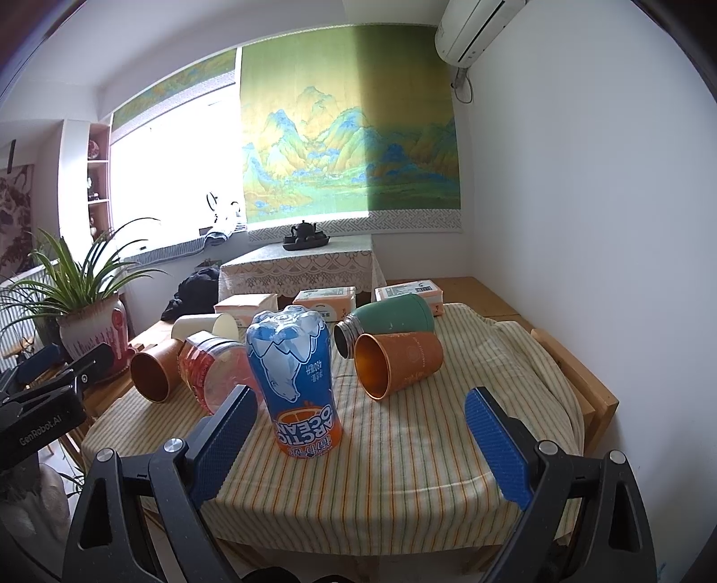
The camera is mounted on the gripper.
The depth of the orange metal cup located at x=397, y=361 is 27 cm.
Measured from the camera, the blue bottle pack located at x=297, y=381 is 19 cm away.
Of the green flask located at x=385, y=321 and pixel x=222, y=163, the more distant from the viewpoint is pixel x=222, y=163.
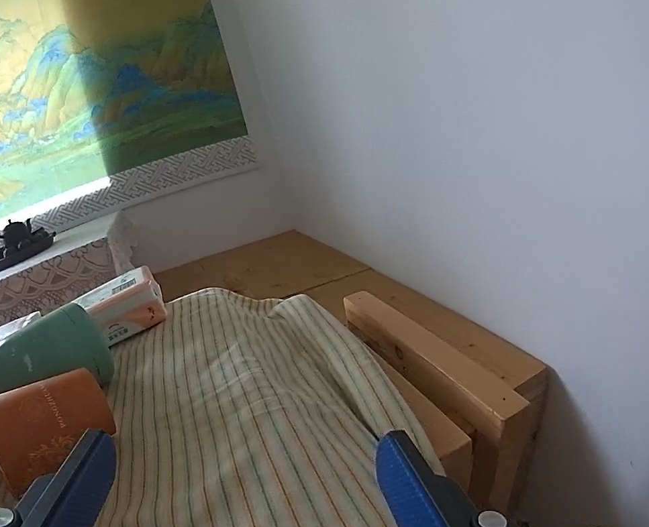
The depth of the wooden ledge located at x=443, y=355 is 31 cm.
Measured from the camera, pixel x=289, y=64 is 132 cm away.
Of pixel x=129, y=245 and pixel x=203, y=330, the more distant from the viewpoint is pixel x=129, y=245.
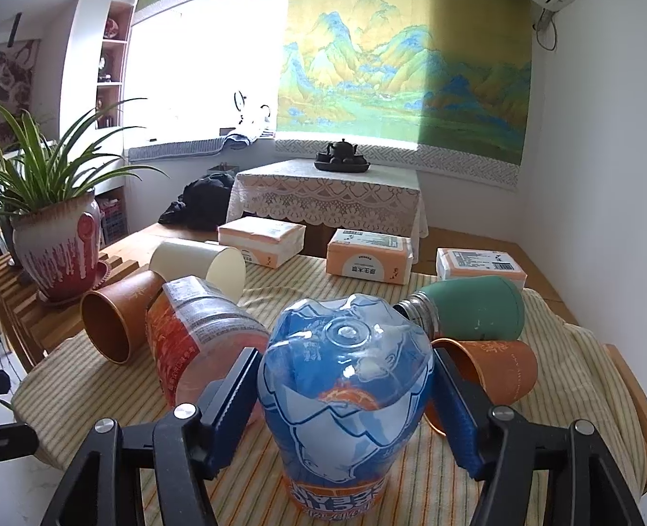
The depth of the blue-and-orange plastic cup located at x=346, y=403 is 8 cm.
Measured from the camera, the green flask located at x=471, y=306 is 22 cm away.
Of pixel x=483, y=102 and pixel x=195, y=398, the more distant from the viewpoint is pixel x=483, y=102.
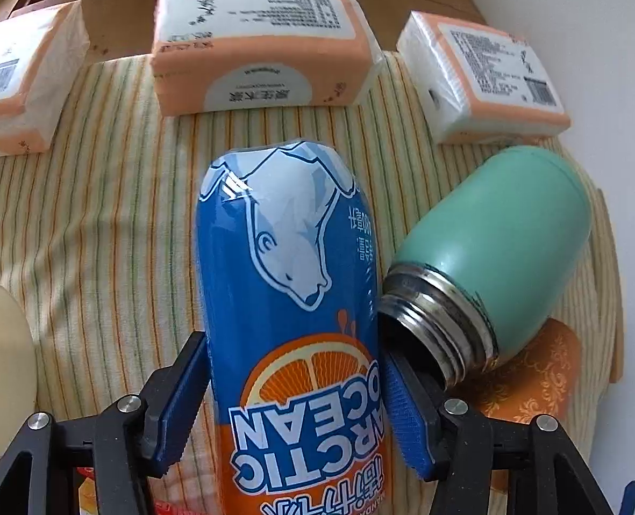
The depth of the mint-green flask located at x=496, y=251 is 10 cm.
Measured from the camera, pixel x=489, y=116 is 15 cm away.
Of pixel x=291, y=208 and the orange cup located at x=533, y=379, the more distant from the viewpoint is the orange cup located at x=533, y=379.
